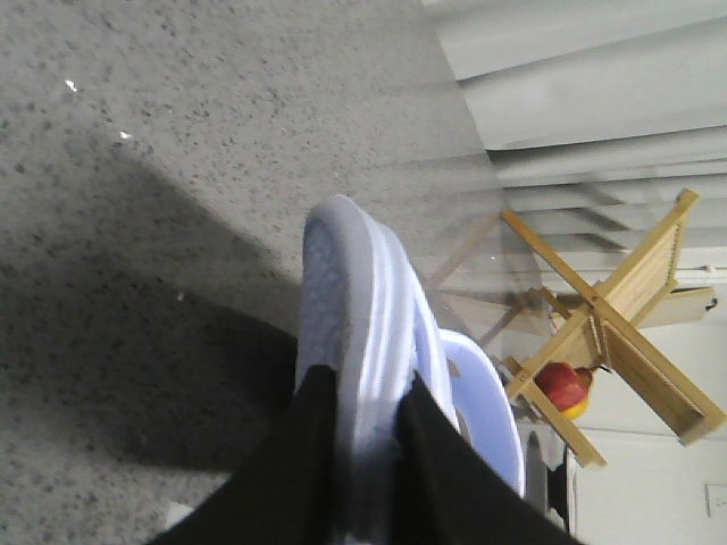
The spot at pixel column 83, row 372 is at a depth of 18.6 centimetres.
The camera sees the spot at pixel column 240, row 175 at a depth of 26.8 centimetres.
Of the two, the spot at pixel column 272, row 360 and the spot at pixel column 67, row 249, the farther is the spot at pixel column 272, row 360.
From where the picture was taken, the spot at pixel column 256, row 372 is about 27.4 centimetres away.
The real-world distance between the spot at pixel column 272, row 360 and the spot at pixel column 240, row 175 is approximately 9.5 centimetres.
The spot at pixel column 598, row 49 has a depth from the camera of 64.9 centimetres.
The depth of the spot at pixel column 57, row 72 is 18.2 centimetres.
